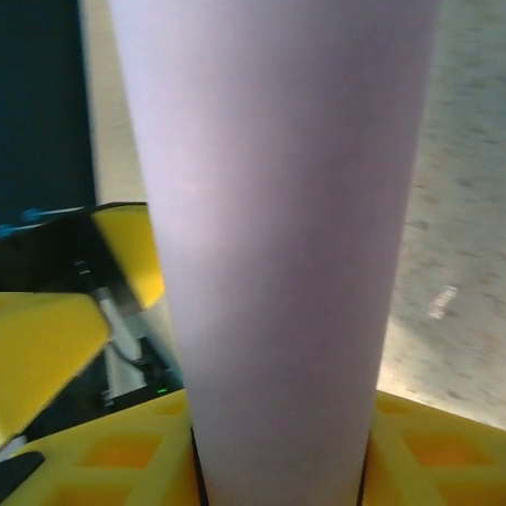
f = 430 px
In the eye-in-hand camera, the up/down gap between the gripper's aim and the paper at (271,197) is 5.7 cm up.
The camera sees the paper at (271,197) at a depth of 4.4 cm.
